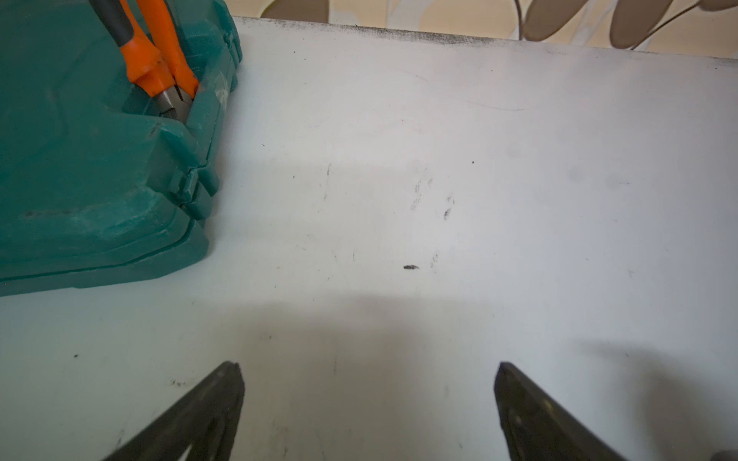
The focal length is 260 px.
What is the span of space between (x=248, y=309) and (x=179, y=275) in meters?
0.049

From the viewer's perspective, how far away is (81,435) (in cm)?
11.8

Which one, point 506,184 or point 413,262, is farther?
point 506,184

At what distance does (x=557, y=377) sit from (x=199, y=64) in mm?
316

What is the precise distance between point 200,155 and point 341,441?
0.165 metres

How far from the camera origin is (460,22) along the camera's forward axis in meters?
0.349

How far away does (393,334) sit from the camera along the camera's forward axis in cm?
14.7

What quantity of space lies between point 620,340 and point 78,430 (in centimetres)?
28.7

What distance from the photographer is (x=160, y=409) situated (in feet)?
0.407

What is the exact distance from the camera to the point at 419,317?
0.153 metres

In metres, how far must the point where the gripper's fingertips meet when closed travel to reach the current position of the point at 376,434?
0.052

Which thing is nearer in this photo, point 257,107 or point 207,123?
point 207,123

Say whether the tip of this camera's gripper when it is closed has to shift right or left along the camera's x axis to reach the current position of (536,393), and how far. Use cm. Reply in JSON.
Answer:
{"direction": "right", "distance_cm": 4.9}

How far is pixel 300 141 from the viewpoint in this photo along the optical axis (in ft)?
0.721

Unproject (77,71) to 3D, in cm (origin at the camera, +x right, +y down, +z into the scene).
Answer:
(-17.9, -9.1, 15.8)

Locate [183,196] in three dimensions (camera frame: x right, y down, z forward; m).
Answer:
(-0.102, -0.017, 0.143)

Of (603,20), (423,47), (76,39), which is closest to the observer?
(76,39)

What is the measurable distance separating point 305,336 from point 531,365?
0.126 m

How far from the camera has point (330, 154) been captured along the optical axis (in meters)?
0.215

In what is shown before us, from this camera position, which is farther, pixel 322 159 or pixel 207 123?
pixel 322 159

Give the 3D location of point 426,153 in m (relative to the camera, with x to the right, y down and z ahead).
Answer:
(0.051, -0.061, 0.223)

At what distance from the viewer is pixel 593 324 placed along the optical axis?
15.6 centimetres

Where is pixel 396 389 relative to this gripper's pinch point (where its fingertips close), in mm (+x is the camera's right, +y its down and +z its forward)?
(15, 28, 39)

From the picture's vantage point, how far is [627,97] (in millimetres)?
289

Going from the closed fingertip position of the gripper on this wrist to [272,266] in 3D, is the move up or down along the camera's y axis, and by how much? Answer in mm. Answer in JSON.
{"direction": "up", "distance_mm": 28}

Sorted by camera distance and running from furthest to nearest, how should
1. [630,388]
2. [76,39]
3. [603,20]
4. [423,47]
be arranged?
1. [603,20]
2. [423,47]
3. [76,39]
4. [630,388]

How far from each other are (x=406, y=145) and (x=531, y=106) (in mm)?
151
